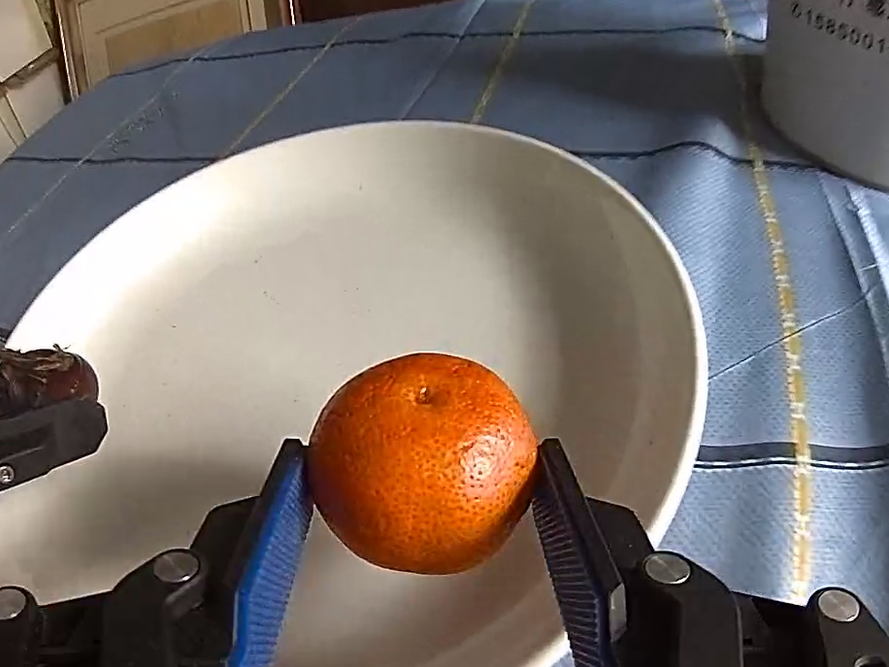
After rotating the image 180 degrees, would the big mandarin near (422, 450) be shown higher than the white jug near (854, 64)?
yes
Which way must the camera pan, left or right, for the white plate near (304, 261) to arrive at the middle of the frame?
left
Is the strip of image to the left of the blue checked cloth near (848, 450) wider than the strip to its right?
yes
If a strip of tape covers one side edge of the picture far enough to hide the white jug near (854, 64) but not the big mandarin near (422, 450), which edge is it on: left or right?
right
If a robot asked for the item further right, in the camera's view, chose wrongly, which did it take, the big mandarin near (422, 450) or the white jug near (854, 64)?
the big mandarin
